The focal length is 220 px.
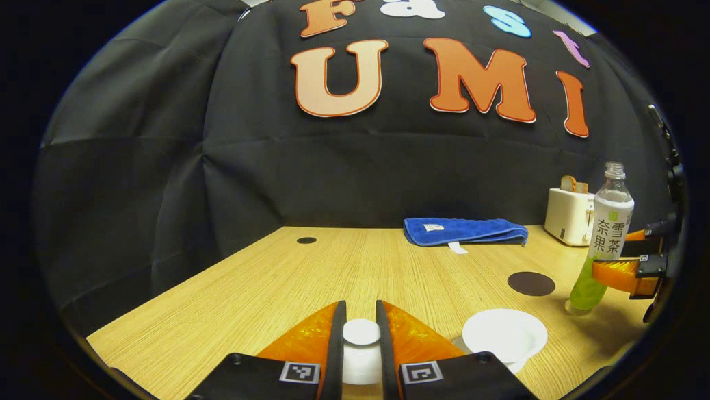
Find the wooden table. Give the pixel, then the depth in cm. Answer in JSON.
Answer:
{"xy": [247, 296], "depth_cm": 28.8}

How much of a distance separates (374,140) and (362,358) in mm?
605

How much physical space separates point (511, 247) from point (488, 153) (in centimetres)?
31.4

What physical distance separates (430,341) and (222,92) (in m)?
0.83

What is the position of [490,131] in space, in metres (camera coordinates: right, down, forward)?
(0.399, -0.239, 0.533)

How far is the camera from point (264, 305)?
26.8 cm

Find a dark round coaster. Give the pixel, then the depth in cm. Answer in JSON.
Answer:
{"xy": [531, 283], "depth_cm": 27.3}

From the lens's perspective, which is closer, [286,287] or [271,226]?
[286,287]

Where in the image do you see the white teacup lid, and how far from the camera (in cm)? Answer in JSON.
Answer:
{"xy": [361, 332], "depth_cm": 9.8}

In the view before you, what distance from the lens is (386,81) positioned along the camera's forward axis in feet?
1.82

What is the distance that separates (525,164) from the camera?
1.760 ft

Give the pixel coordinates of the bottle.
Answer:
[607,234]

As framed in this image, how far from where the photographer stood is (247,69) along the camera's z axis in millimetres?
549

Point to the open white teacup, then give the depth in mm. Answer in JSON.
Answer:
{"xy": [505, 333], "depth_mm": 125}

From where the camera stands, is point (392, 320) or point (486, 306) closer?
point (392, 320)

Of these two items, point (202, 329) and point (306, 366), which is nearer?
point (306, 366)

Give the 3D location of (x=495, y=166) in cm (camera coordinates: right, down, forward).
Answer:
(42.6, -12.1, 56.1)

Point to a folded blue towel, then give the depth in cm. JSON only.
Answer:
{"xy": [464, 231], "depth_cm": 55.4}

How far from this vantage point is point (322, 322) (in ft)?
0.35

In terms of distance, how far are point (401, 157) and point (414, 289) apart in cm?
42.1

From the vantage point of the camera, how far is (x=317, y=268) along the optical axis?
0.42 m

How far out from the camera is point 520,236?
464 millimetres

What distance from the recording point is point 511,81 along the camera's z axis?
45.0 cm
